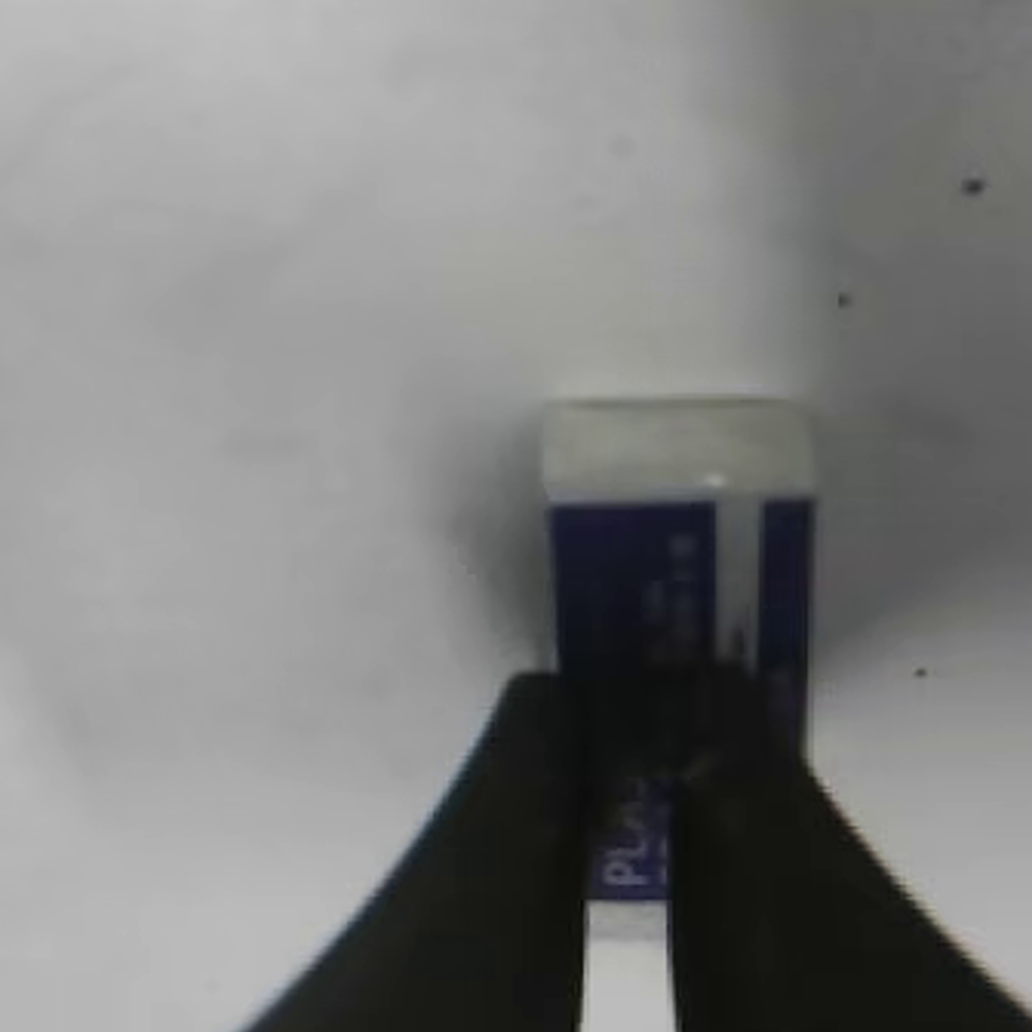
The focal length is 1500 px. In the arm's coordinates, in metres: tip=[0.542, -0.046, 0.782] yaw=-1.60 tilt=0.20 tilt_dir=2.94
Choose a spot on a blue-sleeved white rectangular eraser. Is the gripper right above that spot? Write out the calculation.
Blue-sleeved white rectangular eraser: pixel (680, 563)
Spot straight below the gripper: (633, 789)
Gap right in the picture: about 0.003 m
Gap up in the picture: about 0.021 m
Picture right, in the arm's axes = (cos(yaw), sin(yaw)) = (cos(-1.60), sin(-1.60)) = (-0.029, -1.000)
Picture up, in the arm's axes = (-sin(yaw), cos(yaw)) = (1.000, -0.029)
Move = gap right * picture right + gap up * picture up = 0.003 * (-0.029, -1.000) + 0.021 * (1.000, -0.029) = (0.021, -0.004) m
New position = tip + move = (0.542, -0.046) + (0.021, -0.004) = (0.563, -0.050) m
Length of the move = sqrt(0.021^2 + (-0.004)^2) = 0.021 m
Lined up (within 0.02 m)? 0.021 >= 0.02, so no
